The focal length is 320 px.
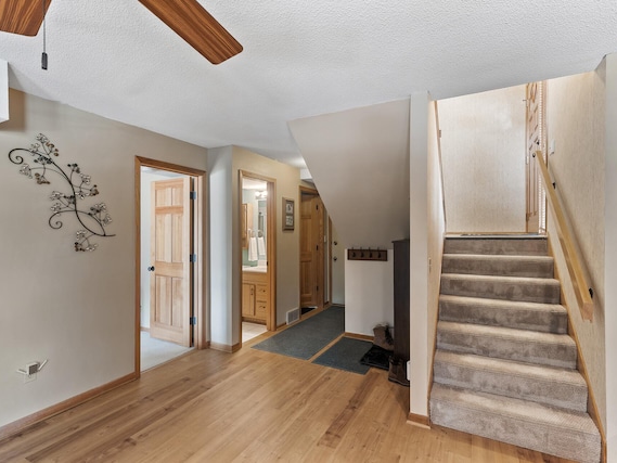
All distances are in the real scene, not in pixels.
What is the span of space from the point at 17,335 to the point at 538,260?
13.9 ft

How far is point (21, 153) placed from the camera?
2.15 m

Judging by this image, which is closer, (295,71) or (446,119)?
(295,71)

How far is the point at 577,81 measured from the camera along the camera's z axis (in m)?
2.25

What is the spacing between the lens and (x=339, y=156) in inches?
118

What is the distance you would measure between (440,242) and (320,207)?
269cm

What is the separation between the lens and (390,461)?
188 cm

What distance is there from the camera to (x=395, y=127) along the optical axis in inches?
101

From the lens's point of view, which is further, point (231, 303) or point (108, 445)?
point (231, 303)

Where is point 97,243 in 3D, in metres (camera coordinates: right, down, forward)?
(-1.76, 0.10, 2.60)

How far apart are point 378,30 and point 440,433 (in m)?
2.48

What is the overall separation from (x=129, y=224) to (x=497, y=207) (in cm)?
439

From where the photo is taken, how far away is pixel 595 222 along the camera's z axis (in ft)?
6.42

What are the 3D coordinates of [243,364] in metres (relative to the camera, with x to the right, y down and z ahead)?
(-0.66, 1.35, 3.19)

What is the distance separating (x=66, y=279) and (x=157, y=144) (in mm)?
1458

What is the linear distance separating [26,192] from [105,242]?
656mm

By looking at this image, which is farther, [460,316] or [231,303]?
[231,303]

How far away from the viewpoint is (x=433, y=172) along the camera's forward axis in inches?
103

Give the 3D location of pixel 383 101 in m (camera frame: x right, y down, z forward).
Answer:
(0.56, -0.98, 2.40)

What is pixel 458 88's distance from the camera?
7.26ft

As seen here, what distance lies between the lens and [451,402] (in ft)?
7.26

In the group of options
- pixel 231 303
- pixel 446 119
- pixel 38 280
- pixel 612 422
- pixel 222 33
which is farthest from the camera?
pixel 446 119

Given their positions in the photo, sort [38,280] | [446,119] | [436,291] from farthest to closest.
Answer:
[446,119] → [436,291] → [38,280]
